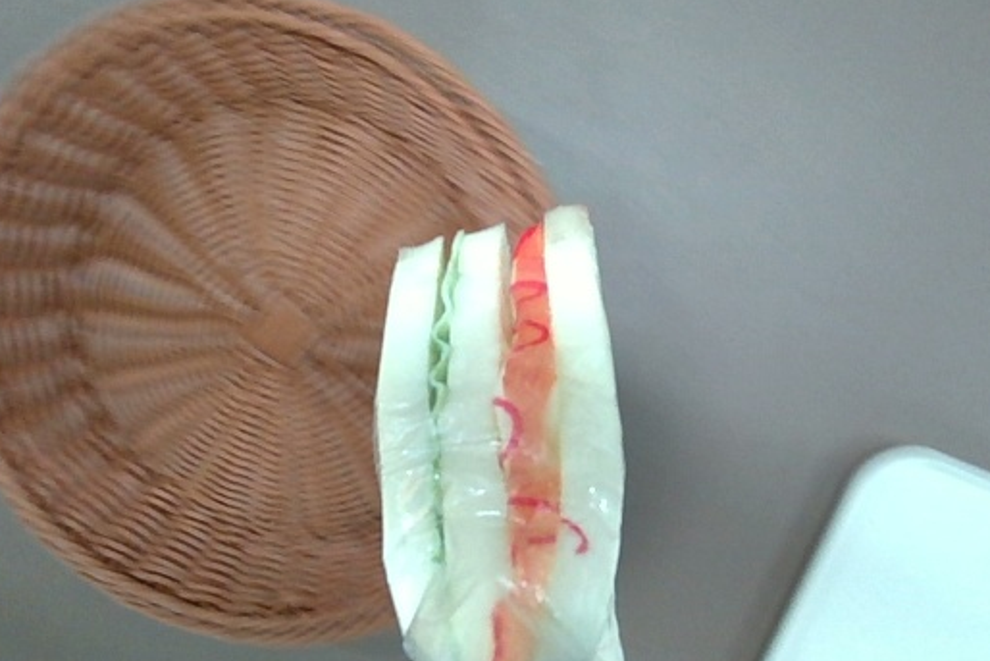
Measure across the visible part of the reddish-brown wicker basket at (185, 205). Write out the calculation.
Actual span ≈ 28.5 cm
Edges: (102, 585), (325, 0)
Span in the image = sqrt((325 - 102)^2 + (585 - 0)^2) = 626 px
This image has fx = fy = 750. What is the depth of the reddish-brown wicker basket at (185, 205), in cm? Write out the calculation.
Depth = focal length * actual span / span in the image = 750 * 28.5 / 626 = 34.1 cm
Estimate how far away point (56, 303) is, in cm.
36.5
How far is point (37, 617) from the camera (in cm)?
41.9
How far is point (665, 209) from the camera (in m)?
0.371
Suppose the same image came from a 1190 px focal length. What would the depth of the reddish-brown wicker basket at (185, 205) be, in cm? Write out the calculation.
Depth = focal length * actual span / span in the image = 1190 * 28.5 / 626 = 54.2 cm
